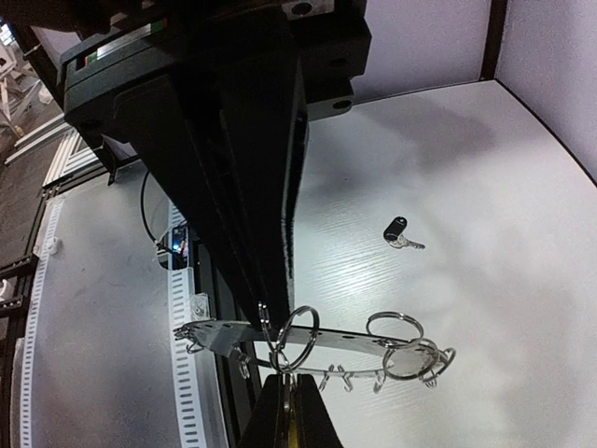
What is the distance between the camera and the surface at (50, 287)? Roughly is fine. 0.54 metres.
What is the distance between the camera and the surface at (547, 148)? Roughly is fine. 0.51 metres.
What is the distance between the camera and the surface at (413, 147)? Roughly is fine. 0.57 metres.
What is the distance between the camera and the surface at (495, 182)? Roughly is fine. 0.49 metres.
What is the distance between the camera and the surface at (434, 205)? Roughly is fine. 0.48 metres.
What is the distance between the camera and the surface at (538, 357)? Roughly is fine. 0.31 metres.
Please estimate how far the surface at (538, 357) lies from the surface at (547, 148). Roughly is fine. 0.44 metres.
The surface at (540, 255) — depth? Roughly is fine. 0.39 metres.
